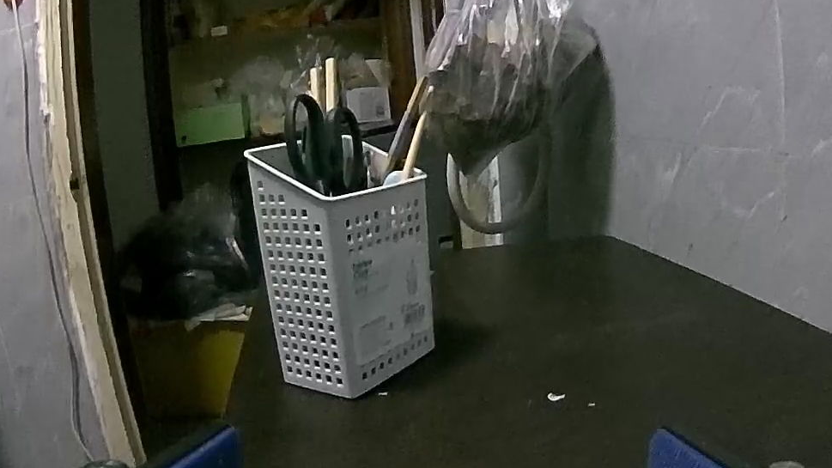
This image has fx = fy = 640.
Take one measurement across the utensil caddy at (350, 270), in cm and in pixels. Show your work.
Physical size ≈ 12.1 cm
Opposite edges: (263, 275), (429, 266)
Size in pixels = sqrt((429 - 263)^2 + (275 - 266)^2) = 166 px
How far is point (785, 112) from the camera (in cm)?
47.8
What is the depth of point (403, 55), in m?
2.12
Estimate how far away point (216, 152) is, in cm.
205.3
